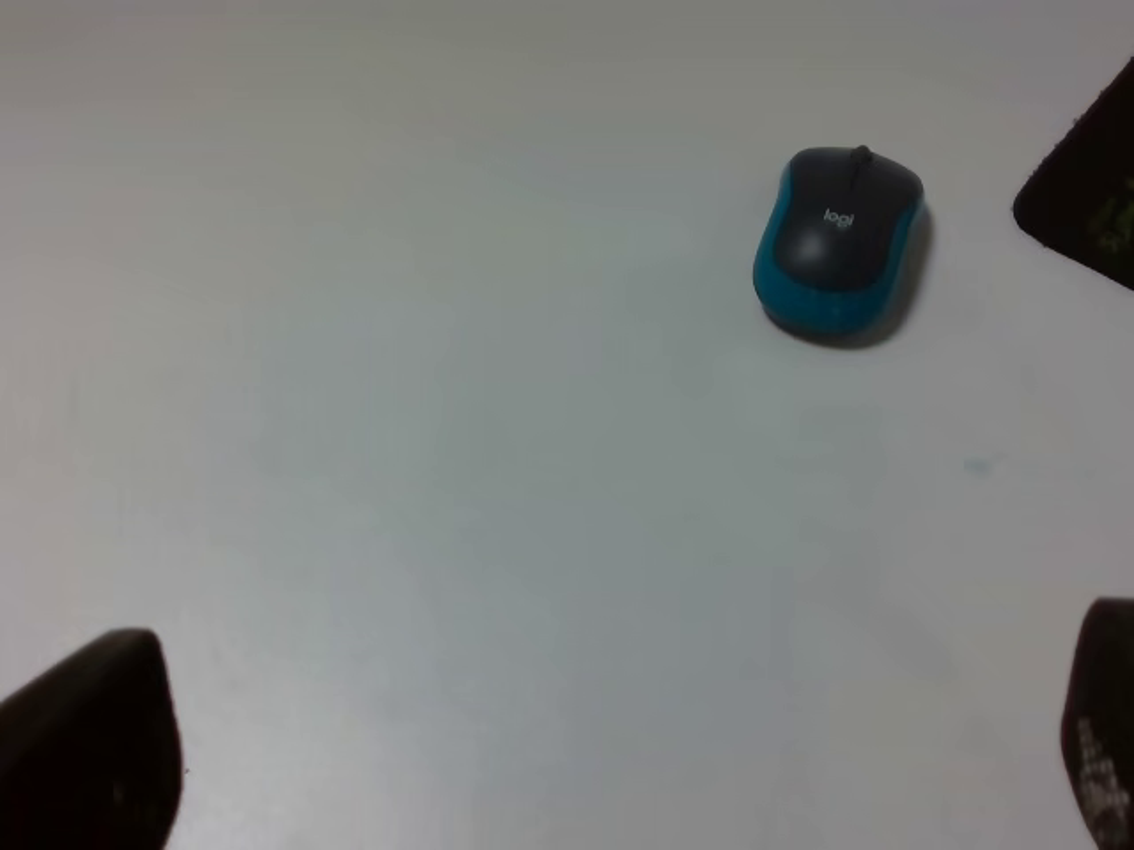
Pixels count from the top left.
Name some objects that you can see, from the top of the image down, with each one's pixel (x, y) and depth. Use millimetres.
black mouse pad: [1078, 202]; 461 mm
blue black computer mouse: [833, 247]; 407 mm

